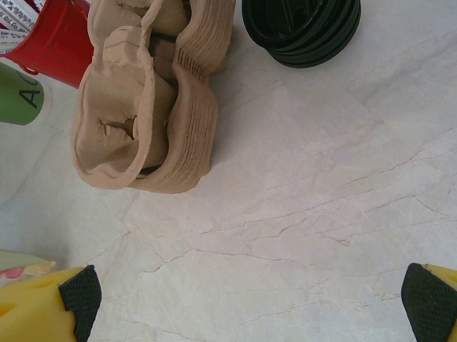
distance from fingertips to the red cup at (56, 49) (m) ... 0.311
